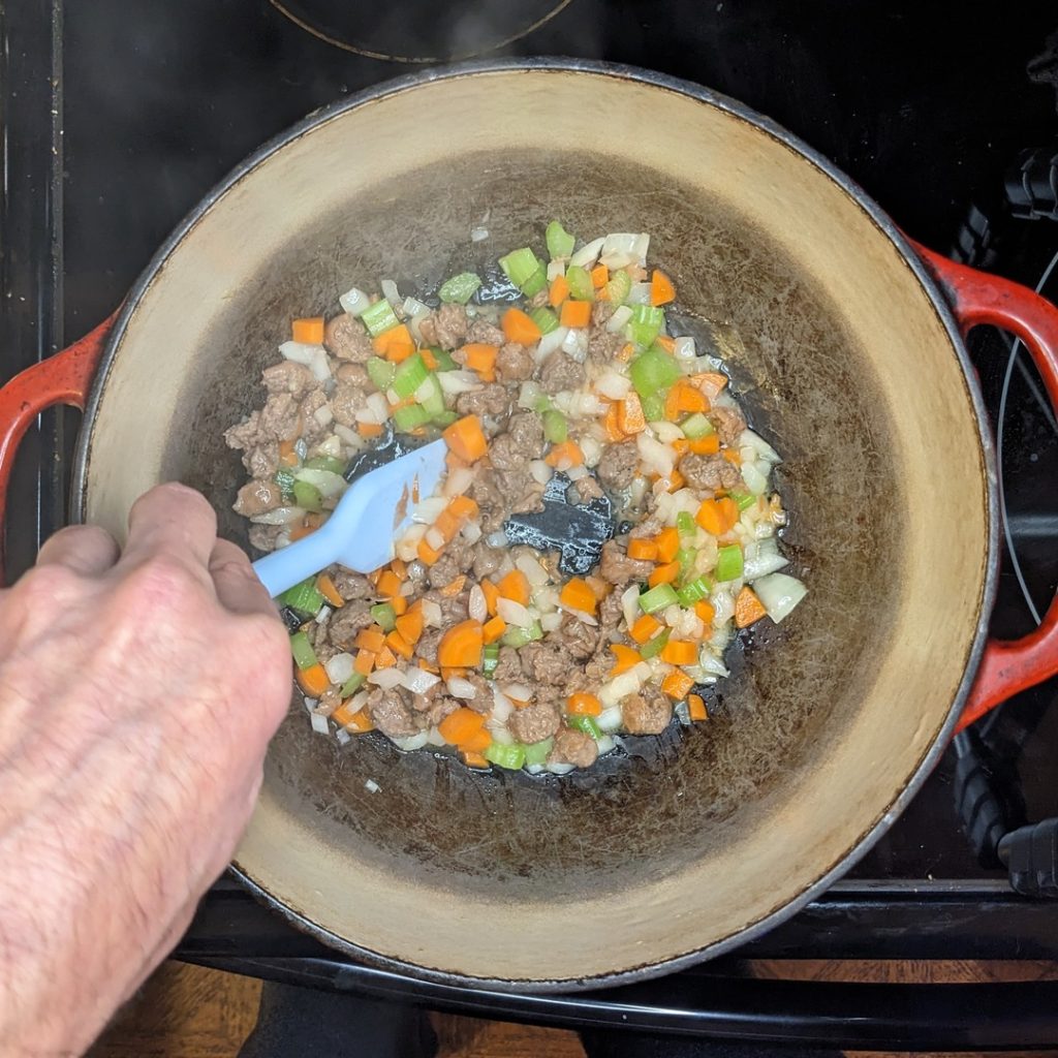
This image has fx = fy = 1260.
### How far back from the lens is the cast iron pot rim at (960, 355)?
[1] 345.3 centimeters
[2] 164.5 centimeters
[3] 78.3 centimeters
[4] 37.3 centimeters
[4] 37.3 centimeters

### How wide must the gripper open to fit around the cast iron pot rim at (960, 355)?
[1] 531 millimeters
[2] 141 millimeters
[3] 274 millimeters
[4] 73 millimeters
[3] 274 millimeters

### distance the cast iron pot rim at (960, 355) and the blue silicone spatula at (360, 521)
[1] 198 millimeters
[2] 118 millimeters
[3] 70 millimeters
[1] 198 millimeters

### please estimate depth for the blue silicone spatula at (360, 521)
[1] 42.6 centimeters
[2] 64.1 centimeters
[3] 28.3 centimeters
[1] 42.6 centimeters

